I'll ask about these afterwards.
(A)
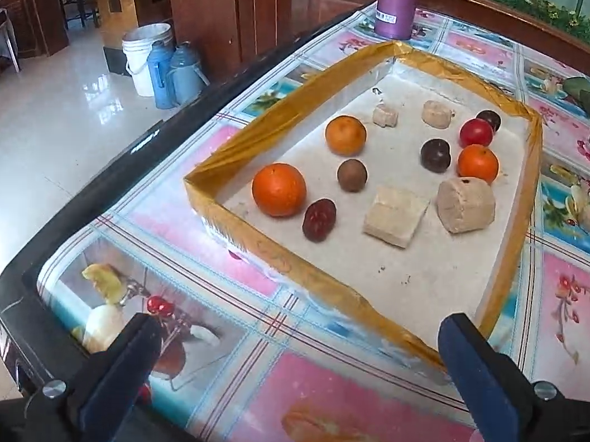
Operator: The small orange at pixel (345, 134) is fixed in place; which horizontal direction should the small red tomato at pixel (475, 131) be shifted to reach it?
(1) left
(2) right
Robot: 1
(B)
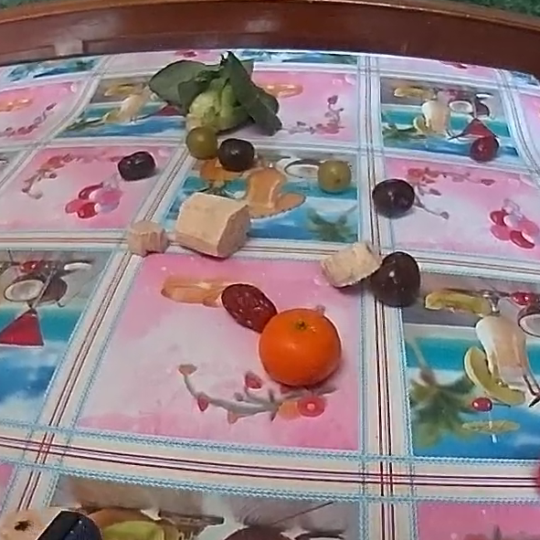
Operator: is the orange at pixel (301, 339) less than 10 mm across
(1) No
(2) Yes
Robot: 1
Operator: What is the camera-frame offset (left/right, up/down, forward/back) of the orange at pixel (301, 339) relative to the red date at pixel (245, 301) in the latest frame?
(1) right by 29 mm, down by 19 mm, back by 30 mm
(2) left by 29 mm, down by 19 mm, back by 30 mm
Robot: 1
